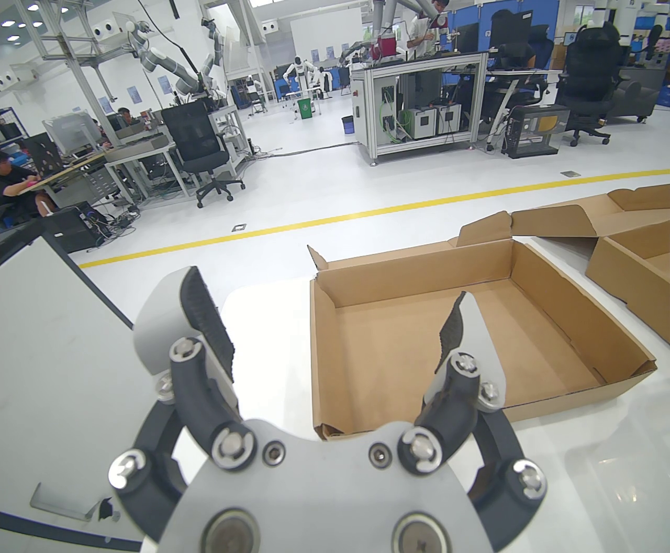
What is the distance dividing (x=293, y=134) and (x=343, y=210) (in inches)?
127.78

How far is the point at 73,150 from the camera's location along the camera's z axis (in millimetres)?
2939

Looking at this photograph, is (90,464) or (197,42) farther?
(197,42)

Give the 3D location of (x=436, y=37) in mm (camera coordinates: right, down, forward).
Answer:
(1180, -2586, 2491)

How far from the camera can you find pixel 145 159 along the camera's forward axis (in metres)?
3.36

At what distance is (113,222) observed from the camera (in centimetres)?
296.2

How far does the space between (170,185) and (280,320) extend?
405.7 centimetres

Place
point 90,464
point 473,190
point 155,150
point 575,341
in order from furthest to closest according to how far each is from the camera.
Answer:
point 155,150 → point 473,190 → point 90,464 → point 575,341

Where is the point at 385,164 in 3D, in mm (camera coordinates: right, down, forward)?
(672, -1307, 2821)

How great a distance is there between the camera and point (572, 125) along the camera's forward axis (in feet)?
7.34

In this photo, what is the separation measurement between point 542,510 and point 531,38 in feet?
11.50

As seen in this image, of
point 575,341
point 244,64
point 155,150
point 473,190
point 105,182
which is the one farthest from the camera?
point 244,64

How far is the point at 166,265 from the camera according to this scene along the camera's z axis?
79.50 inches

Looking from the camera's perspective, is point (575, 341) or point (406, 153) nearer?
point (575, 341)

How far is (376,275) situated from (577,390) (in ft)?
0.90

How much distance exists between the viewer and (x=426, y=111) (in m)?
2.60

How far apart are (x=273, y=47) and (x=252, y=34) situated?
0.67 meters

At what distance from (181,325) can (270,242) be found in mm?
1990

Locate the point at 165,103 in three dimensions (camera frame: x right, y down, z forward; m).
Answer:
(-2.366, -2.583, 3.483)

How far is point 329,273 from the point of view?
0.40 metres

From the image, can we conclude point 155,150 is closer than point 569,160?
No

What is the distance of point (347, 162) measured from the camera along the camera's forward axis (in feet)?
10.22

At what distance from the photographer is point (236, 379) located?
1.155ft
